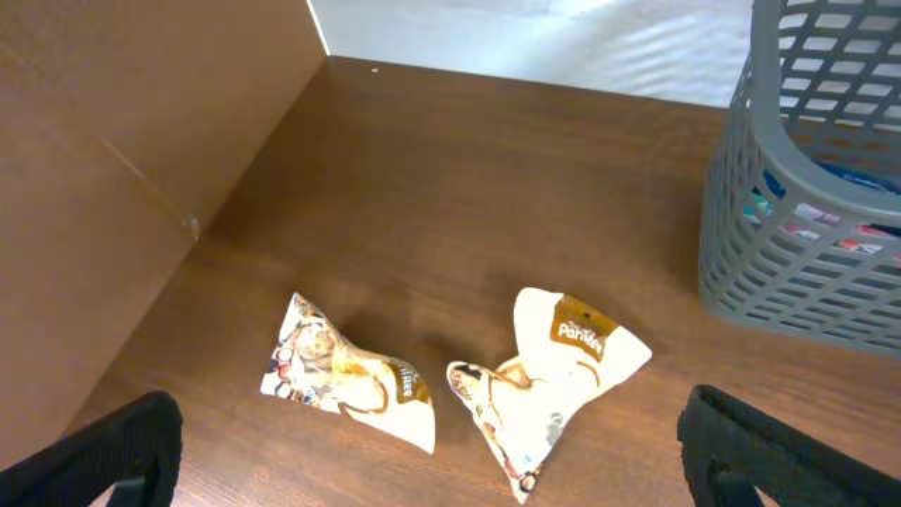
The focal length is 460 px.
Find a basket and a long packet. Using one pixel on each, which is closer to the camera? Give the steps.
Basket: pixel (798, 273), depth ≈ 36.1 cm
Long packet: pixel (330, 375), depth ≈ 48.5 cm
Comparison: 36.1 < 48.5
Closer to the camera: basket
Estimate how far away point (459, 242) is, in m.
0.61
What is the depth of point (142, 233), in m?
0.59
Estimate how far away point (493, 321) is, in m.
0.55
